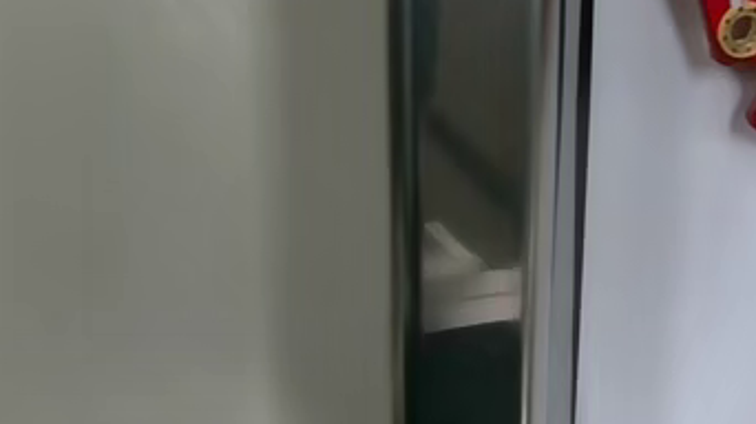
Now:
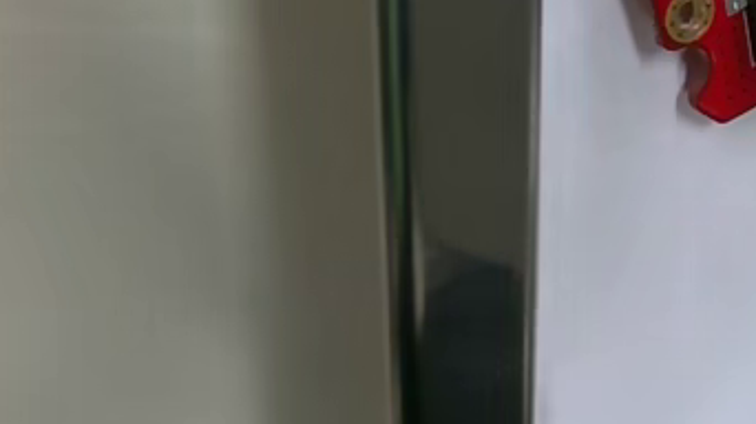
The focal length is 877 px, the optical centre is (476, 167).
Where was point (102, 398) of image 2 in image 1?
out of view
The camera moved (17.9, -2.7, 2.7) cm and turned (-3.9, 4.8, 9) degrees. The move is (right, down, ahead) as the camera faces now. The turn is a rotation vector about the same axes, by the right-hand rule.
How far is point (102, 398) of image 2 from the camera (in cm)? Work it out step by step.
In image 1: out of view, so can't triangulate
Depth ≈ 12.1 cm
